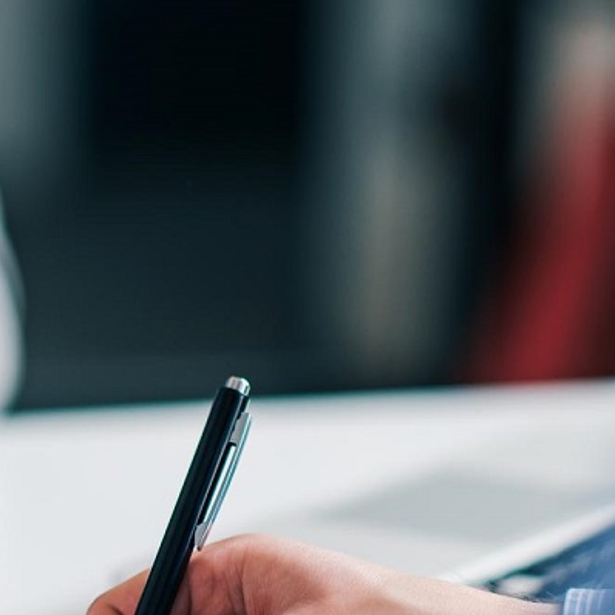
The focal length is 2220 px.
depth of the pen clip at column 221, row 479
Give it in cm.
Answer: Measured from the camera, the pen clip at column 221, row 479 is 59 cm away.
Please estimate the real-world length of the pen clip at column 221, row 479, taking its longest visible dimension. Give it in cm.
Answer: The maximum extent of the pen clip at column 221, row 479 is roughly 4 cm.
